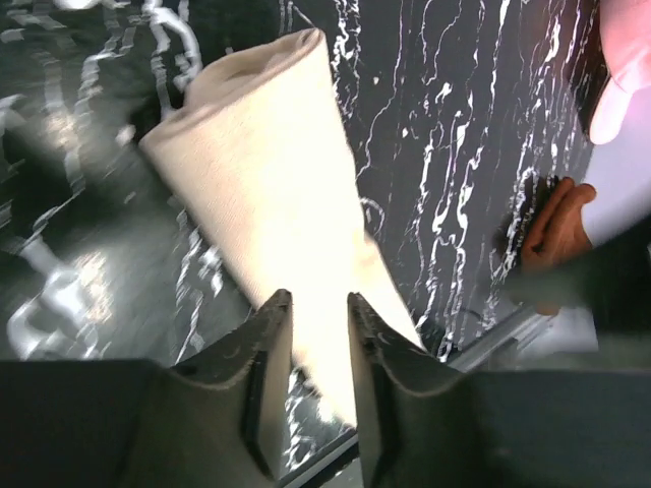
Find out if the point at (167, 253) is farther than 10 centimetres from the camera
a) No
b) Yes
b) Yes
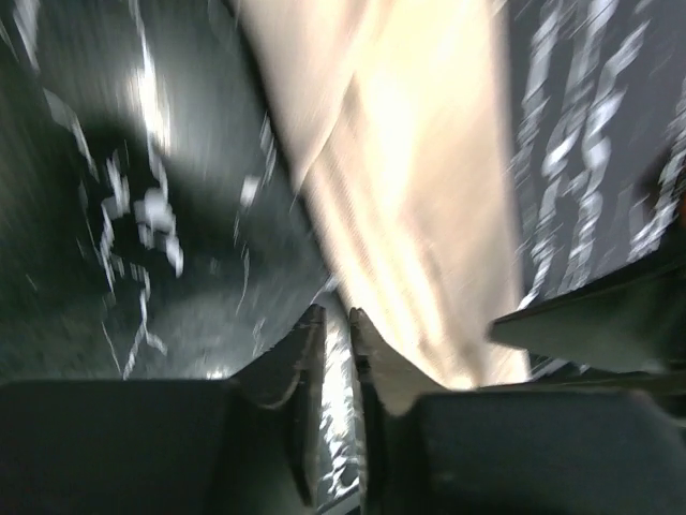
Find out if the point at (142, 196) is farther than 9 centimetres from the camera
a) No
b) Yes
b) Yes
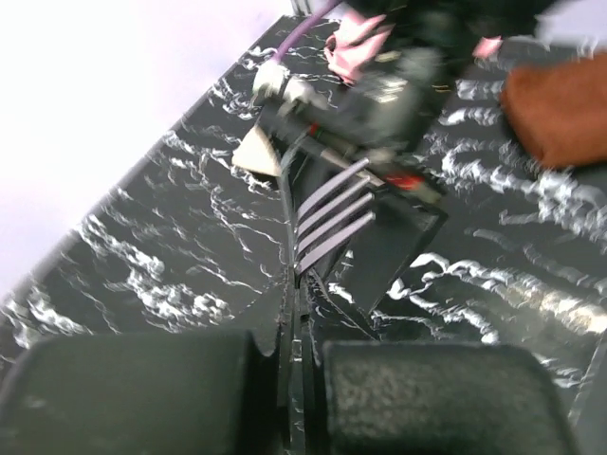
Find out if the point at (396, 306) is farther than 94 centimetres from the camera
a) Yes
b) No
b) No
